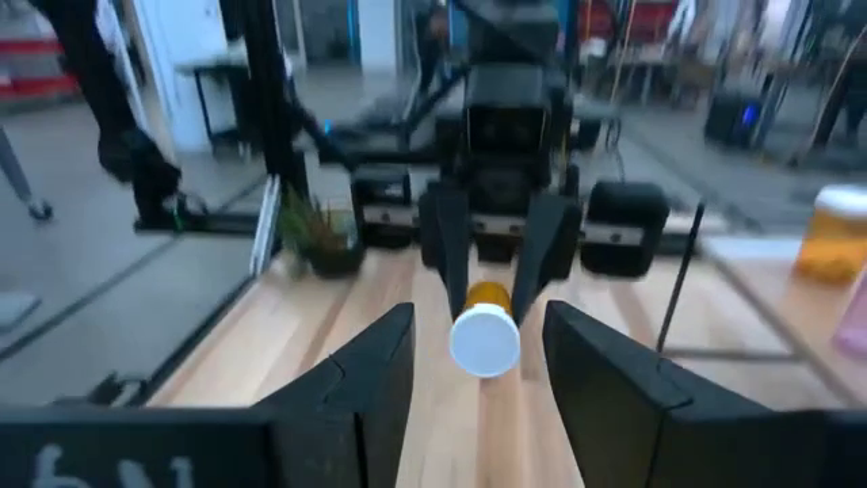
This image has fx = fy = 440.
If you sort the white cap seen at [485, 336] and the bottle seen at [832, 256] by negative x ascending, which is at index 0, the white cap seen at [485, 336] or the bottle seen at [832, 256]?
The bottle

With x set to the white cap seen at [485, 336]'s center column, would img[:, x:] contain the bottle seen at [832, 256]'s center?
Yes

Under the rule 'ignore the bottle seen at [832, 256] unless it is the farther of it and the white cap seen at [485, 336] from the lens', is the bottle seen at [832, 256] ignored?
No

